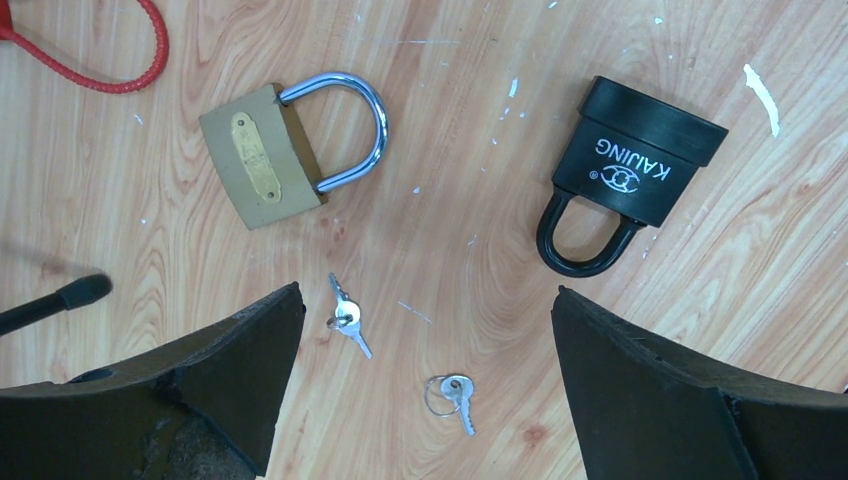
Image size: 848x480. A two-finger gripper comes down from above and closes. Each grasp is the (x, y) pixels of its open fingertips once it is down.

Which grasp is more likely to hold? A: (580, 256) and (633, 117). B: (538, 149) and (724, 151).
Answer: B

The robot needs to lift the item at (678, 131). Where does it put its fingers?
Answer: [[530, 159], [676, 225]]

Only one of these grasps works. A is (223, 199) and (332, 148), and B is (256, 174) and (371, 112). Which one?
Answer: A

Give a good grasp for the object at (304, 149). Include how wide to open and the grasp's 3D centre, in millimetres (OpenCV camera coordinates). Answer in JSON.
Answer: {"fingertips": [[271, 62], [337, 220]], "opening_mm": 88, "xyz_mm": [-68, -54, 233]}

